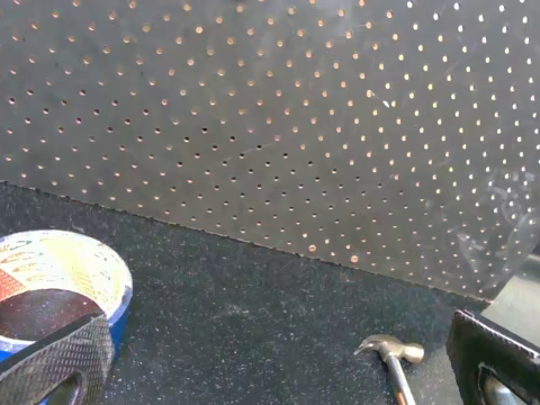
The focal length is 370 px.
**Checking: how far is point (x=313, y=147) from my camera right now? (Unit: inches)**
13.4 inches.

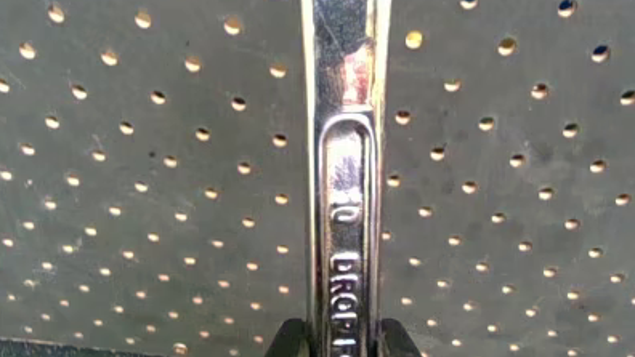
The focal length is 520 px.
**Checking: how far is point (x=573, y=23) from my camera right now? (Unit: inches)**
5.4 inches.

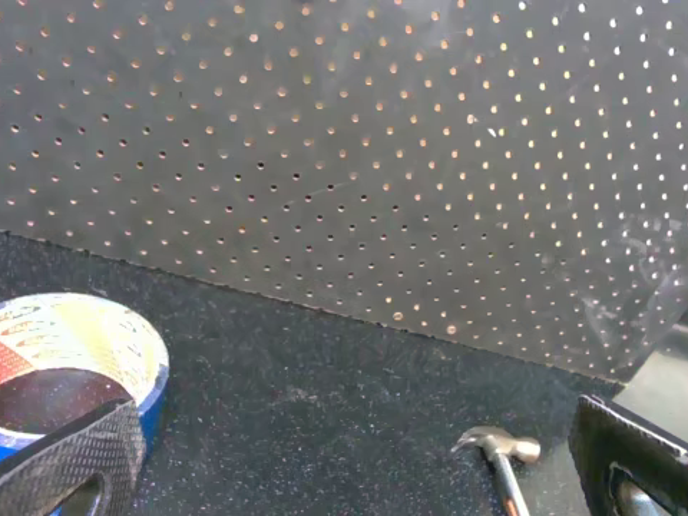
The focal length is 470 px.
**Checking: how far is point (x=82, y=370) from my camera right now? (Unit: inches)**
10.4 inches.

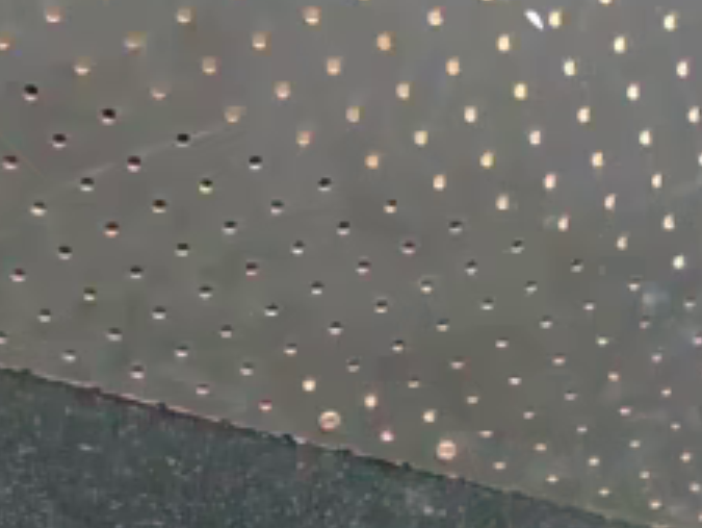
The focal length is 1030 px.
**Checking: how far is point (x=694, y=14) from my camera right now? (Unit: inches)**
13.7 inches.

